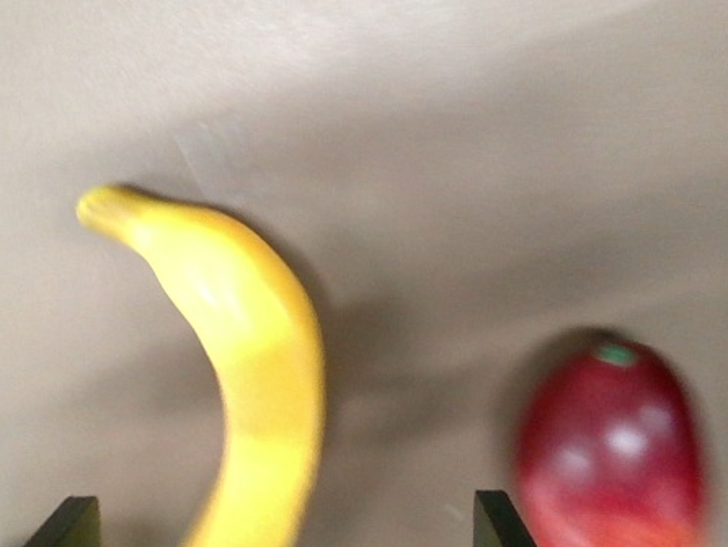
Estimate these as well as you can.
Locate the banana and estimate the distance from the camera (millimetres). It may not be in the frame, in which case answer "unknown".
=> column 242, row 409, 214 millimetres
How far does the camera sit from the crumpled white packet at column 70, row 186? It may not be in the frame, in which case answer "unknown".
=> unknown
